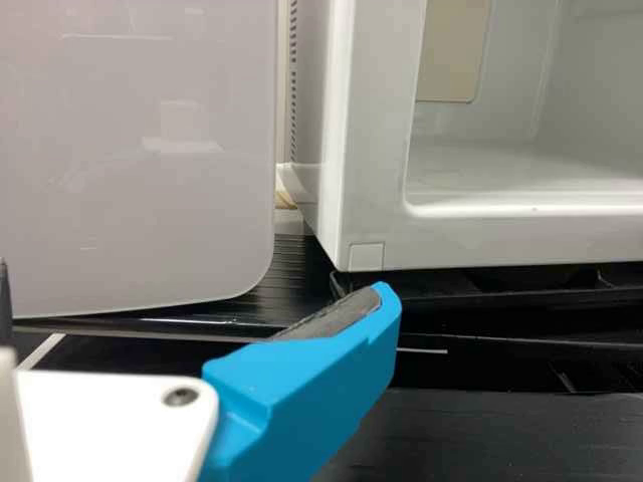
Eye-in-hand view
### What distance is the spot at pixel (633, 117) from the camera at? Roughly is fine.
402mm

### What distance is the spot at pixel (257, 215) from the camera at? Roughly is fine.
263mm

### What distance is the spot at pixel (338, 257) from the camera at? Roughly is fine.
264mm

